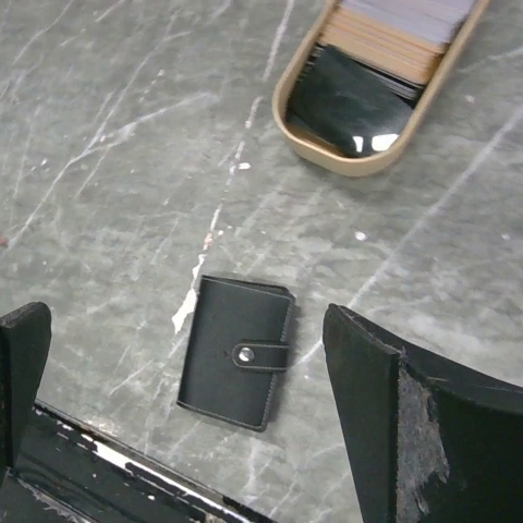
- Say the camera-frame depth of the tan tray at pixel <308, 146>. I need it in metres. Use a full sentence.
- Seen from the camera, the tan tray at pixel <308, 146> lies at a depth of 0.344 metres.
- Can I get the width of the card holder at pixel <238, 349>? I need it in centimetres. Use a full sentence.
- A grasp on the card holder at pixel <238, 349> requires a jaw opening of about 7.9 centimetres.
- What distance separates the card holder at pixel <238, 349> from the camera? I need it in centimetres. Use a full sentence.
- Along the camera's viewing axis, the card holder at pixel <238, 349> is 35.5 centimetres out.
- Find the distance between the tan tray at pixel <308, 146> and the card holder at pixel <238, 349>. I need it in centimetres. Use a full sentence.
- The tan tray at pixel <308, 146> and the card holder at pixel <238, 349> sit about 15.8 centimetres from each other.
